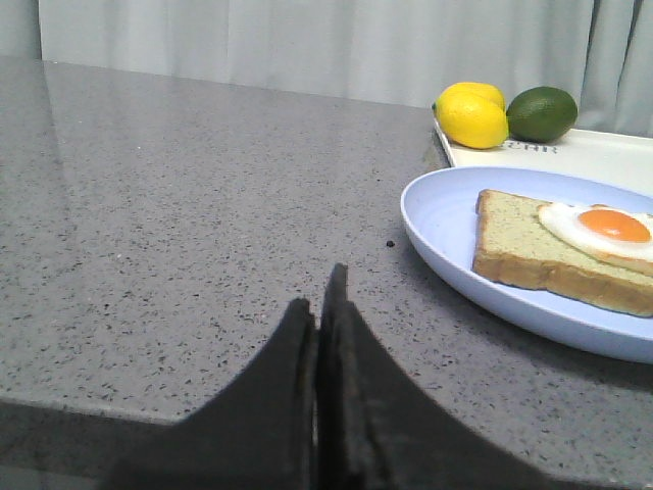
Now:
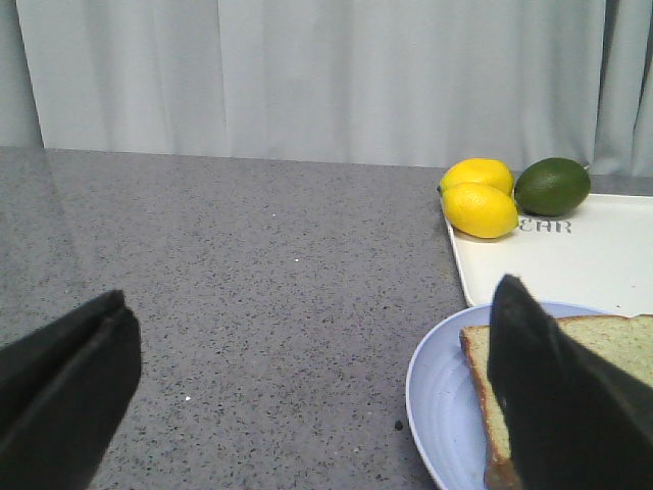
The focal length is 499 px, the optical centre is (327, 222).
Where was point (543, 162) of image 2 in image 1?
[535, 89]
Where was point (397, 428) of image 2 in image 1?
[388, 245]
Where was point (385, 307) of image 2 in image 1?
[378, 180]
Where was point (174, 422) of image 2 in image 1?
[172, 224]
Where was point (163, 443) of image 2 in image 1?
[161, 234]
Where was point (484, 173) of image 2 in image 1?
[479, 90]
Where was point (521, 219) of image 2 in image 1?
[510, 142]
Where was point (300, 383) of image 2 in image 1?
[295, 213]
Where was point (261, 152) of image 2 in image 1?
[260, 79]
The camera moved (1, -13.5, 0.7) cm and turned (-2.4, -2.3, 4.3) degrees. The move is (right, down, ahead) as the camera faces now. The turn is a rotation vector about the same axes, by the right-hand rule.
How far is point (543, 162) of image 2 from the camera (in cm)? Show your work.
In image 1: (535, 89)
Lens distortion: small
Without the rotation = (535, 89) rotated by (2.4, 2.3, -4.3) degrees = (550, 47)
Parallax in y = 47 − 162 = -115 px
Pixels from centre = 47 − 222 = -175 px
Depth = (focal length × move down − pixels from centre × move ahead) / parallax = (499 × (-13.5) − (-175) × 0.7) / (-115) = (-6736.5 − (-122.5)) / (-115) = -6614 / (-115) = 57.5 cm
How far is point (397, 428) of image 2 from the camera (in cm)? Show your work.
In image 1: (388, 245)
Lens distortion: small
Without the rotation = (388, 245) rotated by (2.4, 2.3, -4.3) degrees = (409, 219)
Parallax in y = 219 − 428 = -209 px
Pixels from centre = 219 − 222 = -3 px
Depth = (focal length × move down − pixels from centre × move ahead) / parallax = (499 × (-13.5) − (-3) × 0.7) / (-209) = (-6736.5 − (-2.1)) / (-209) = -6734.4 / (-209) = 32.2 cm
